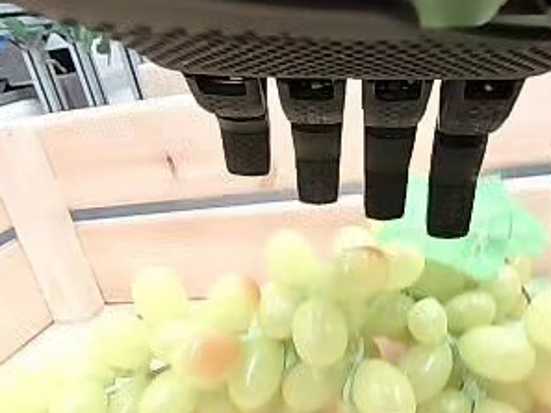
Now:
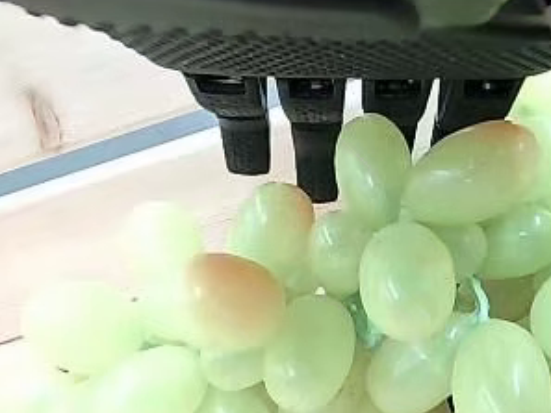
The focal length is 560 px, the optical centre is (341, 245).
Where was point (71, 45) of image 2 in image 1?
hidden
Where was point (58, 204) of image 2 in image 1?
[261, 221]
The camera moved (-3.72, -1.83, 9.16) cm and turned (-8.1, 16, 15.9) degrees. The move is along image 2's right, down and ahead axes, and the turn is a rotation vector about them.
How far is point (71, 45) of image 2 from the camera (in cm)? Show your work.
Same point in image 1: hidden, so can't triangulate
Estimated depth ≈ 19.6 cm
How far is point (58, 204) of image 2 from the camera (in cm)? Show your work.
Same point in image 1: (261, 221)
Lens distortion: small
Without the rotation = (261, 221) rotated by (8.1, -16, -15.9) degrees = (74, 184)
Parallax in y = 184 - 204 = -20 px
Pixels from centre = 184 - 245 = -61 px
Depth = (focal length × move down - pixels from centre × move ahead) / parallax = (560 × (-1.83) - (-61) × 9.16) / (-20) = (-1024.8 - (-558.76)) / (-20) = -466.04 / (-20) = 23.3 cm
